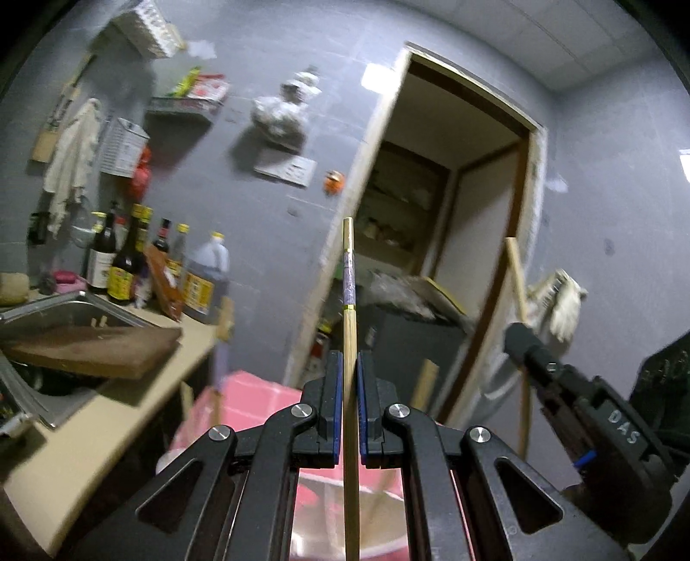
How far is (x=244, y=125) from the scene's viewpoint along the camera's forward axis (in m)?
0.684

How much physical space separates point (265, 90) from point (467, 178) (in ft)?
5.472

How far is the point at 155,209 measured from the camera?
2.226 feet

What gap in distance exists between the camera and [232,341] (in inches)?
30.71

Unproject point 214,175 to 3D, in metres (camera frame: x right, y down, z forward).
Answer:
(-0.414, -0.362, 0.696)

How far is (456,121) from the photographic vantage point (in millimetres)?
1424

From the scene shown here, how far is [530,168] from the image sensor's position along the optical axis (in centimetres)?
88.4

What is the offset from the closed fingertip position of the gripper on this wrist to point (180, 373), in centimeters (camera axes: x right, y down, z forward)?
(-31.0, 11.8, 27.6)

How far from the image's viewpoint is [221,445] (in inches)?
2.38

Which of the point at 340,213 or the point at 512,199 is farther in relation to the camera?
the point at 512,199

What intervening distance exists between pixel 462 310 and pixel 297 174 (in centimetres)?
105.5

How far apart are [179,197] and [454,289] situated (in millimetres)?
1573

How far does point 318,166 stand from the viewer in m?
0.742

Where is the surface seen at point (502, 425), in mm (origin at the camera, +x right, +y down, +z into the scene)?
(628, 540, 830)

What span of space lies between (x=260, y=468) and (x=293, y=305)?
75.5cm

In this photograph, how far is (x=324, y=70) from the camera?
0.685 meters

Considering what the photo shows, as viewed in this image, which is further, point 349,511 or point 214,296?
point 214,296

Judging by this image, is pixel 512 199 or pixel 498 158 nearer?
pixel 512 199

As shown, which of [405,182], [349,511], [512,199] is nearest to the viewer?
[349,511]

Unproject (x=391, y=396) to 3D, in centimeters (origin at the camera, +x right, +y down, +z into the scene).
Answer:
(1.6, 3.8, 9.1)

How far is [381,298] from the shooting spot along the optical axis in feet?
4.501

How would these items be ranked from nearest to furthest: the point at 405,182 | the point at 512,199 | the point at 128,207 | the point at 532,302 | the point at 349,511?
the point at 349,511 < the point at 128,207 < the point at 532,302 < the point at 512,199 < the point at 405,182

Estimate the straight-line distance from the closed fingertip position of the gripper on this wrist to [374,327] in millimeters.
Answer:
1206

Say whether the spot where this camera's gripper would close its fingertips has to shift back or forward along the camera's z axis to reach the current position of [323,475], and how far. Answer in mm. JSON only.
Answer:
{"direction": "forward", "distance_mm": 161}

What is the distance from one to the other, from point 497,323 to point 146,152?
4.648 ft

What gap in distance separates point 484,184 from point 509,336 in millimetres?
1790

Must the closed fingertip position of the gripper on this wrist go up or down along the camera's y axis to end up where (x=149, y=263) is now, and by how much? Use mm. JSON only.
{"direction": "up", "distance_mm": 103}
